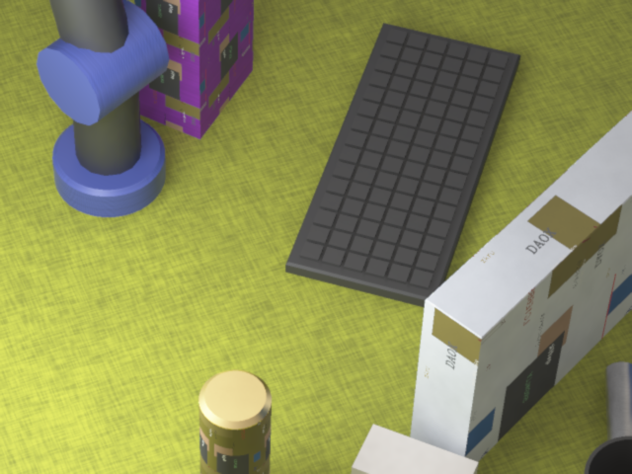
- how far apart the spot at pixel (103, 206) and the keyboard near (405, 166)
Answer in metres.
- Around 0.26 metres.
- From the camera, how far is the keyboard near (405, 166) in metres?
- About 1.93 metres.
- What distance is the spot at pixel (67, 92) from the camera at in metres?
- The depth is 1.81 metres.
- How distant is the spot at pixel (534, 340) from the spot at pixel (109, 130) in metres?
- Close to 0.40 metres.
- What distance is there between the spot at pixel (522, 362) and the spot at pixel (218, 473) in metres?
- Approximately 0.25 metres.
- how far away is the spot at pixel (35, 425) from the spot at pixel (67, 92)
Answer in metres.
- Close to 0.27 metres.
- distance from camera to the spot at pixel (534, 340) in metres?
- Somewhere near 1.70 metres.
